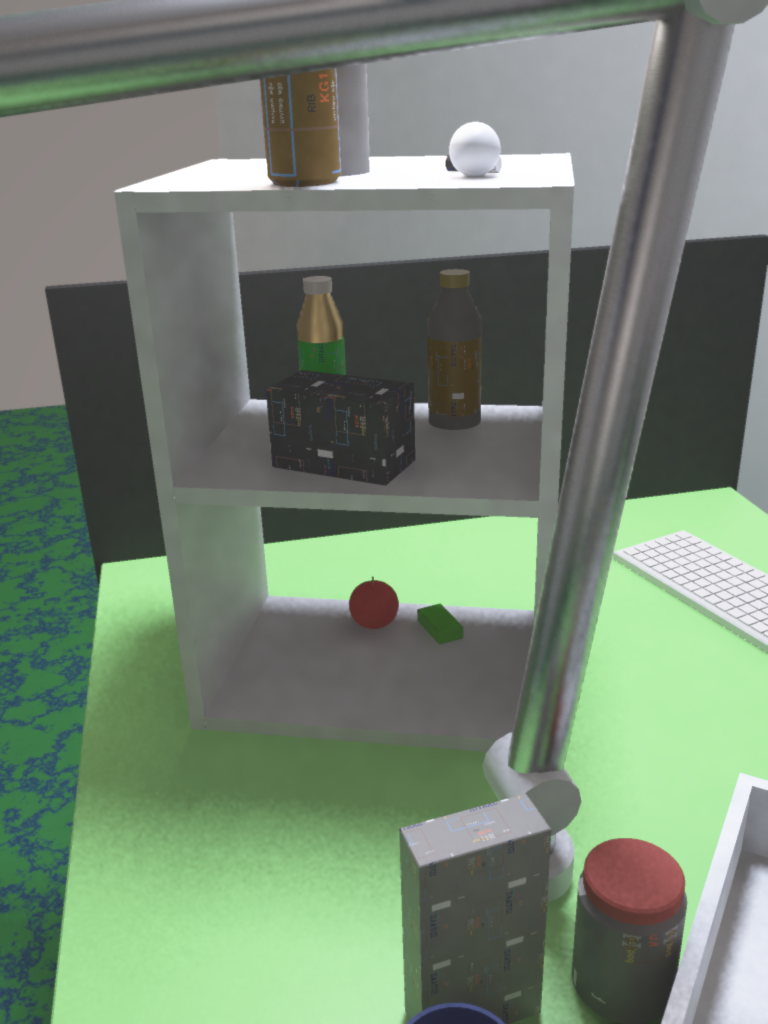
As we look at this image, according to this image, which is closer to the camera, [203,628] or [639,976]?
[639,976]

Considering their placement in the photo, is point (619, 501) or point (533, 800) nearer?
point (619, 501)

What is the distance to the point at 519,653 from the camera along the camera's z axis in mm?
1118

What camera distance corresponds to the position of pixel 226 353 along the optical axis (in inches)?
41.37

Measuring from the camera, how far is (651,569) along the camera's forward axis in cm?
129.4

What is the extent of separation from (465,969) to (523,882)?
7.8cm

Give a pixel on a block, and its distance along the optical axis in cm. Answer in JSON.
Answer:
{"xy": [440, 623], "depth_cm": 114.7}

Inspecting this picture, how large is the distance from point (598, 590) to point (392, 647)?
1.523ft

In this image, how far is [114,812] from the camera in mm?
925

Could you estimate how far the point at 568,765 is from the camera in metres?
0.965

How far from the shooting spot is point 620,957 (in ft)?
2.215

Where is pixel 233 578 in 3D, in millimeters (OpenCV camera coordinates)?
(-173, 76, 1107)

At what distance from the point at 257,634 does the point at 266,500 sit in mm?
315

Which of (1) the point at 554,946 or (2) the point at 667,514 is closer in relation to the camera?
(1) the point at 554,946

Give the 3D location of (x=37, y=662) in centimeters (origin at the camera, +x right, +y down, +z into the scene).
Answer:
(-99.0, 43.0, 275.9)

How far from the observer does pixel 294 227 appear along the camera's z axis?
474.4 centimetres

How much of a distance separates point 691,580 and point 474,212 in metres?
2.837

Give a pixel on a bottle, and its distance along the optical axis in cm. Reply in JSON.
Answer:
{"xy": [454, 355], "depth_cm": 99.4}

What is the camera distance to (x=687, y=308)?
1.413 metres
